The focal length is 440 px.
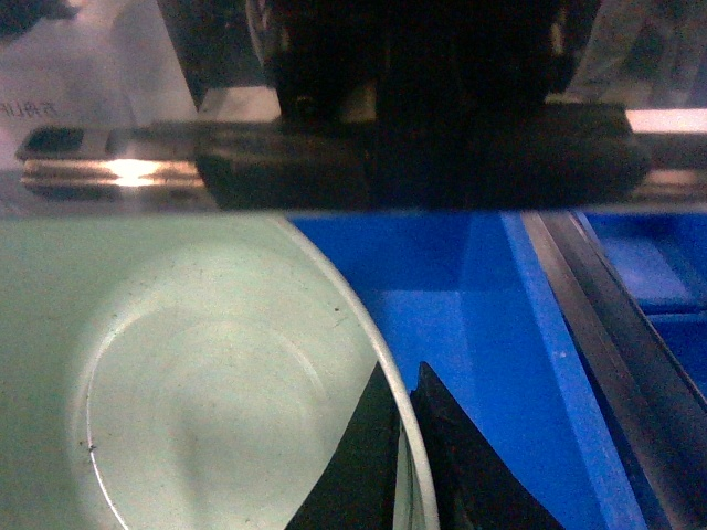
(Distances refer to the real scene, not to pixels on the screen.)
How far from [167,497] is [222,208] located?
0.288ft

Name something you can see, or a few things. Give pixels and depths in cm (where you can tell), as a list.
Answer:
- pale mint-green bowl [199, 387]: 11.4 cm
- deep blue crate [486, 298]

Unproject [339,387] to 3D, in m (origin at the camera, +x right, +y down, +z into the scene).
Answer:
(-0.006, 0.026, 0.101)

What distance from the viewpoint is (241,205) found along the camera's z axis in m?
0.064

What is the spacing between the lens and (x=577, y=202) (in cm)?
6.3

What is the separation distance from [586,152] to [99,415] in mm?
130

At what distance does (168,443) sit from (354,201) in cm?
9.0

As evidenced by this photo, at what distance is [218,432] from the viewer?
0.111m

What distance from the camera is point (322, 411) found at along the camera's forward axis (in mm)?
104

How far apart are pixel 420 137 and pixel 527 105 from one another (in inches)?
0.64

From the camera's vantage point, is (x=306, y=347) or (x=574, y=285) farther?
(x=574, y=285)

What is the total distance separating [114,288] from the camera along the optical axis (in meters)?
0.113

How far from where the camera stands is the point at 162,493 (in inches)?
4.48

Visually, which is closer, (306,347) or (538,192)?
(538,192)

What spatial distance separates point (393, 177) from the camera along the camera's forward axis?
0.063 m

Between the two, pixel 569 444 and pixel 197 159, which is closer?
pixel 197 159

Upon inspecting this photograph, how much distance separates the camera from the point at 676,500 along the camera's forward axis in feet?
1.207

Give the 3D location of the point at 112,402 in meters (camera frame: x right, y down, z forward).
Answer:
(-0.068, 0.035, 0.118)
